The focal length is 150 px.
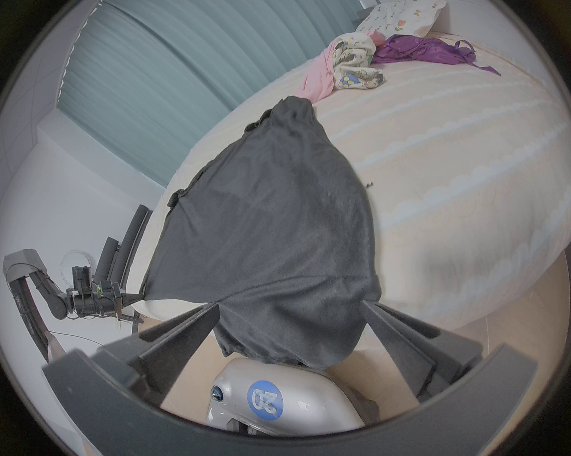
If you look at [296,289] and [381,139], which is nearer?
[296,289]

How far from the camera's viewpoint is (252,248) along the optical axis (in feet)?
0.56

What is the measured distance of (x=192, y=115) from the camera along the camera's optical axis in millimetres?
1285

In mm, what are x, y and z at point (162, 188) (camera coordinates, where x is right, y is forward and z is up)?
(-2000, 2069, 648)

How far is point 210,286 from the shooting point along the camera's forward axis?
18.6 centimetres

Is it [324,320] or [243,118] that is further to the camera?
[243,118]

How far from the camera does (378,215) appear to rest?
4.60 inches

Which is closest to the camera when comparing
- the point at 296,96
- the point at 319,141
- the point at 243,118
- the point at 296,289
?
the point at 296,289

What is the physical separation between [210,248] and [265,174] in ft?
0.47

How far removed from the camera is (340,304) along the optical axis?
99 mm

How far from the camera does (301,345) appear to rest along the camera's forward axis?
0.320ft

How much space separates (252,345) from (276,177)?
8.17 inches

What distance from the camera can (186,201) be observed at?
16.59 inches

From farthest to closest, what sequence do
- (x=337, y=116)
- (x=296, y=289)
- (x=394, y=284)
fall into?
(x=337, y=116)
(x=296, y=289)
(x=394, y=284)

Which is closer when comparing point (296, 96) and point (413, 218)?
point (413, 218)

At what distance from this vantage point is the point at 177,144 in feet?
5.13

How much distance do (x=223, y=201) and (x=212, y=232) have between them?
66 mm

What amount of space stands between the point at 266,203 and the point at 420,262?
0.17 metres

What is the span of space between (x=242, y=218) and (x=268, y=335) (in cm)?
15.0

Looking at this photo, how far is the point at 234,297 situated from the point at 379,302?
13.7cm

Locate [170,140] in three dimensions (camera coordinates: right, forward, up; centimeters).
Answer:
(-143.3, 149.6, 110.6)

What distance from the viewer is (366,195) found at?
12.2cm

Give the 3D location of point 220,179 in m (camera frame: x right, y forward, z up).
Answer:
(-0.151, 0.336, 0.114)
